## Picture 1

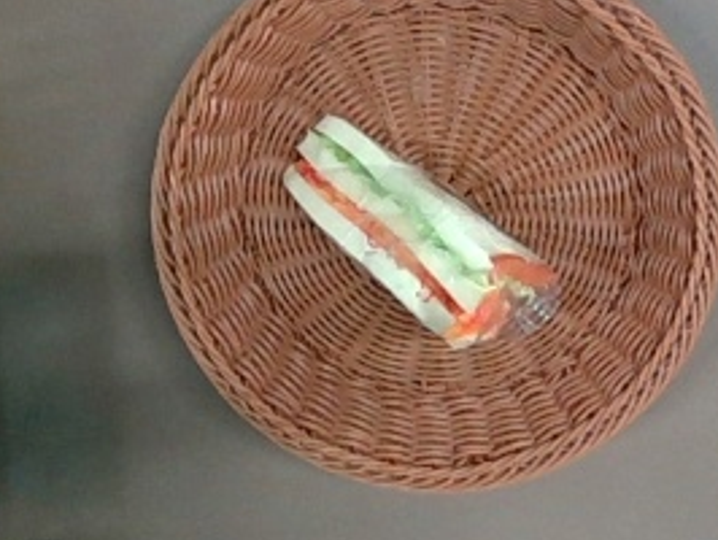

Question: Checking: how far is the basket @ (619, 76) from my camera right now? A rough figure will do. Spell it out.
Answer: Fifty-three centimetres.

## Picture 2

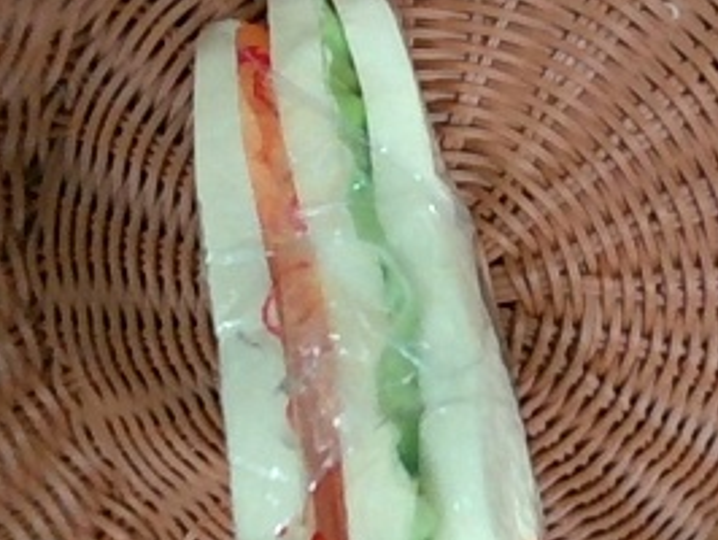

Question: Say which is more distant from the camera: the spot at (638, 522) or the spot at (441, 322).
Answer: The spot at (638, 522).

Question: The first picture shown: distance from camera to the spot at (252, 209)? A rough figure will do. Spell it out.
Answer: Fifty-eight centimetres.

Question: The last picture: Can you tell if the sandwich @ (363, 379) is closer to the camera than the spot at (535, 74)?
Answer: Yes.

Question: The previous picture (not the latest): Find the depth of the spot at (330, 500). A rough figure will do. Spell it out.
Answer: Sixty-four centimetres.

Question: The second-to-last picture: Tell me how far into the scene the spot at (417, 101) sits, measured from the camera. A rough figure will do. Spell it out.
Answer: Fifty-six centimetres.

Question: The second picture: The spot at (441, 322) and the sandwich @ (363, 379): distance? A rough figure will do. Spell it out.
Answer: Two centimetres.

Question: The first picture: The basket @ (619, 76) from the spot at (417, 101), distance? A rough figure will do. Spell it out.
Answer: Eleven centimetres.

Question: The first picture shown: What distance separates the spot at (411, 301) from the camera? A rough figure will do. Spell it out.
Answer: Forty-eight centimetres.

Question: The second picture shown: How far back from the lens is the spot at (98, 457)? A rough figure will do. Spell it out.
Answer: Thirty centimetres.

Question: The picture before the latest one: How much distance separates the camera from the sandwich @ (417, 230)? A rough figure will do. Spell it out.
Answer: Forty-nine centimetres.

